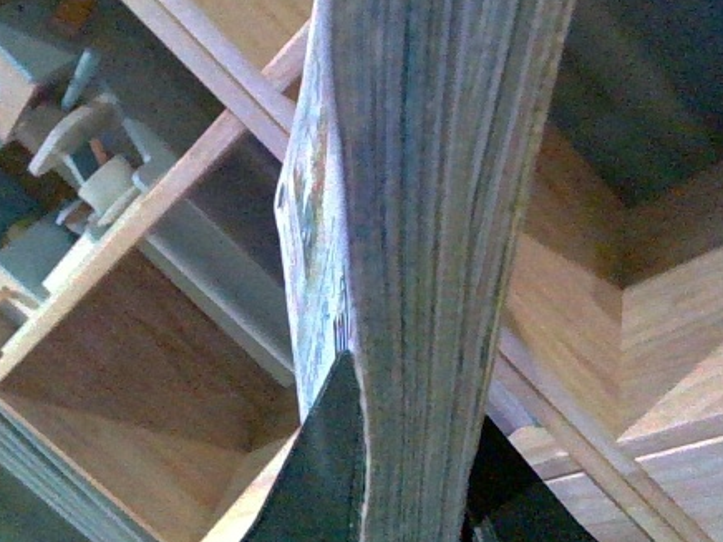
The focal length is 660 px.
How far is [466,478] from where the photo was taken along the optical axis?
0.239 ft

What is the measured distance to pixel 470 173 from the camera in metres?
0.062

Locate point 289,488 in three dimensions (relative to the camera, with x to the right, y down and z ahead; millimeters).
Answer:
(-8, 23, 71)

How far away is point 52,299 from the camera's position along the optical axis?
65.7cm

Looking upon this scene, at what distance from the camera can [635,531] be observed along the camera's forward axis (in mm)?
509

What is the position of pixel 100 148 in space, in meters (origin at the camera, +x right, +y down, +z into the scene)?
(-0.246, -0.116, 0.604)

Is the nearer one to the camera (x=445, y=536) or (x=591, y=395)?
(x=445, y=536)

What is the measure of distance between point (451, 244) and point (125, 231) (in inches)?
19.39

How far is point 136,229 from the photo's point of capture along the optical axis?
508mm

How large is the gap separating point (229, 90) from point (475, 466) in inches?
14.15

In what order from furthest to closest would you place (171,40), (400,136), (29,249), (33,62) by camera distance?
1. (29,249)
2. (33,62)
3. (171,40)
4. (400,136)

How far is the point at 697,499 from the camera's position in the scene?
463 millimetres

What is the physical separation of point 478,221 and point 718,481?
18.26 inches

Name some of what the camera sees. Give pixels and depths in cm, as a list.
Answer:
- wooden toy (55, 138): 57.8 cm
- white book (438, 154): 6.1 cm

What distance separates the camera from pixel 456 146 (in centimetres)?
6.1

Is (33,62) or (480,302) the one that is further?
(33,62)

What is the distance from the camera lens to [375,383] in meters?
0.068

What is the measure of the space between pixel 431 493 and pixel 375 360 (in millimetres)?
17
